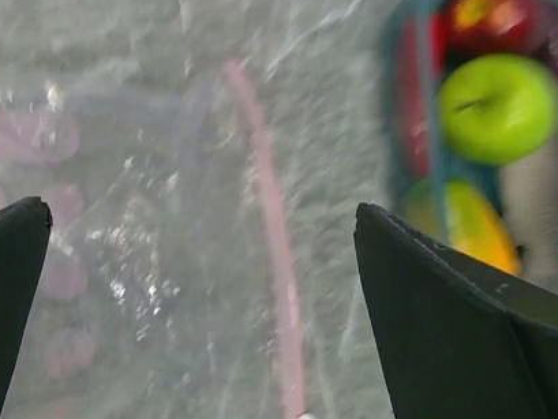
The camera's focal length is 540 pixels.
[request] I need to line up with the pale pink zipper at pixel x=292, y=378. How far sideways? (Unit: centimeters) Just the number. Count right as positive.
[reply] 5.3
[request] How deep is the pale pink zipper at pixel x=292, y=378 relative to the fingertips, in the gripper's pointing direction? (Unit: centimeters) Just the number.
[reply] 2.8
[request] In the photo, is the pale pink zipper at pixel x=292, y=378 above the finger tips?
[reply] no
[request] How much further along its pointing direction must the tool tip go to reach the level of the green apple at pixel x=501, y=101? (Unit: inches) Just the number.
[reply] 6.9
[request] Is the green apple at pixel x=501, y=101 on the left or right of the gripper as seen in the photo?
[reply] right
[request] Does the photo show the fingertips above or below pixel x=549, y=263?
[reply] above
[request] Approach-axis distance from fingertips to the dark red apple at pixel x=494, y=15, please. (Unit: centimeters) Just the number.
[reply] 23.9
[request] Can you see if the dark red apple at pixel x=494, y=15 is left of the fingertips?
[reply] no
